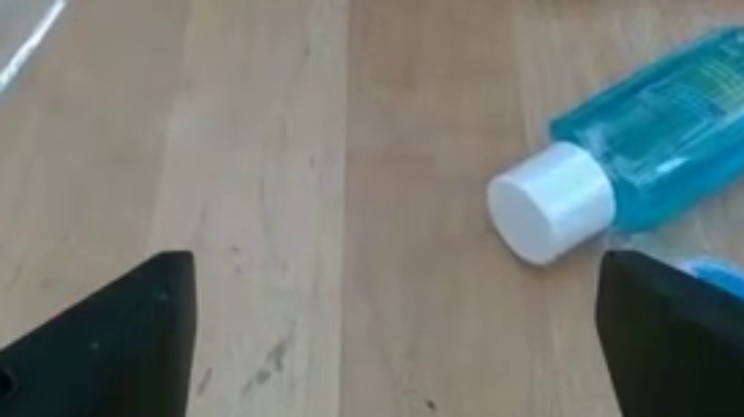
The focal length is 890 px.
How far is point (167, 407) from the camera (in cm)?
9.2
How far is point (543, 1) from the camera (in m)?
0.265
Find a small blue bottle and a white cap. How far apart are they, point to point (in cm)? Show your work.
Small blue bottle: pixel (690, 121), depth ≈ 21.2 cm
White cap: pixel (551, 197), depth ≈ 19.7 cm
Gap across the image ≈ 4.1 cm
Depth gap = 21.2 - 19.7 = 1.5 cm
Total distance = sqrt(gap across the image^2 + depth gap^2) = sqrt(4.1^2 + 1.5^2) = 4.4 cm
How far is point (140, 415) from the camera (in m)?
0.083
